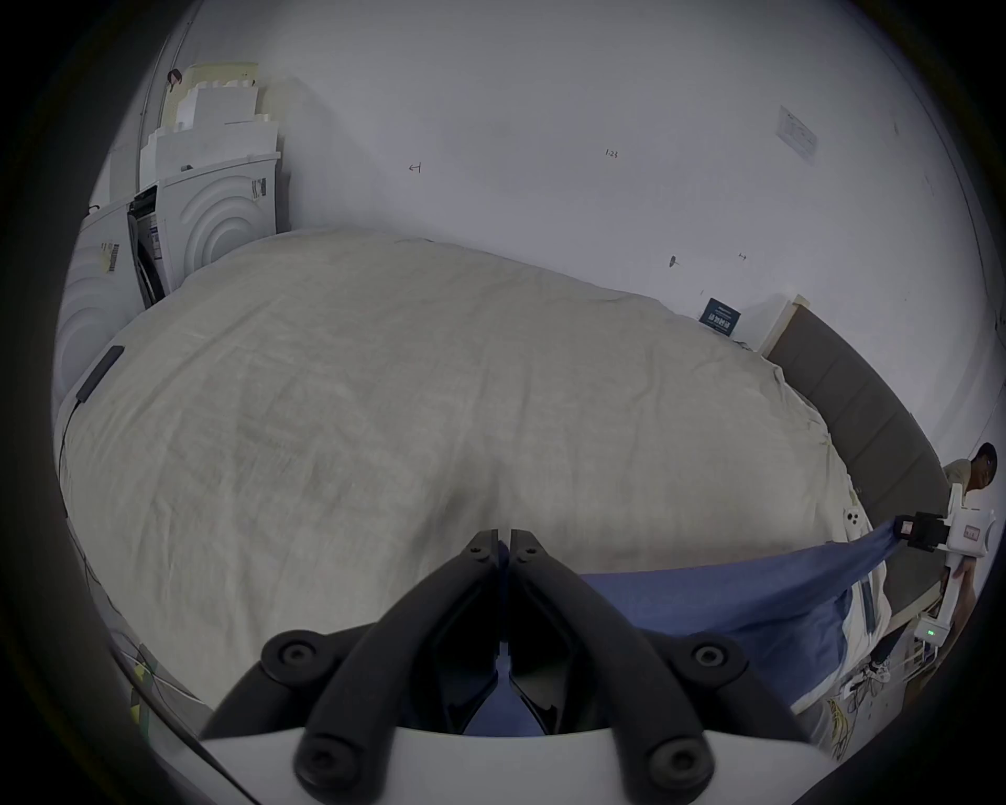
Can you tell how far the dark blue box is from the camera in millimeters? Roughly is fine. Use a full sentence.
The dark blue box is at a depth of 972 millimeters.

